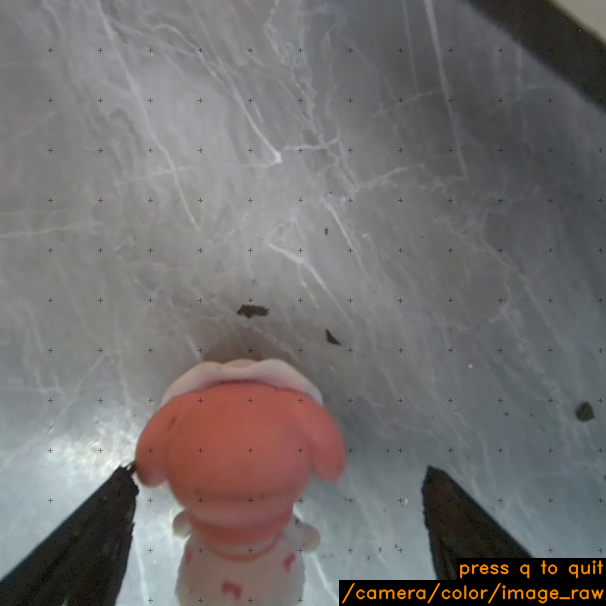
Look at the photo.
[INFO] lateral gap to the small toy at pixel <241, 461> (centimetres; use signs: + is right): -0.8
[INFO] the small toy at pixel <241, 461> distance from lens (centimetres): 8.6
